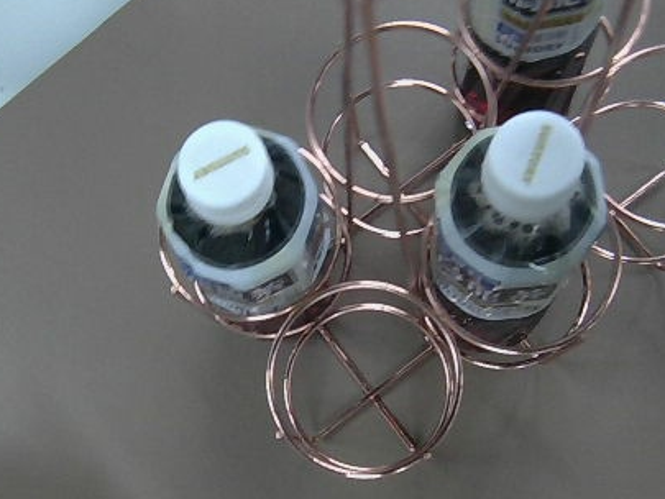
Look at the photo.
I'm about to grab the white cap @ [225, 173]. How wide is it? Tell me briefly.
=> I'd put it at 3.4 centimetres.
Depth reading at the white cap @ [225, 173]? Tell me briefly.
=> Looks like 29.4 centimetres.
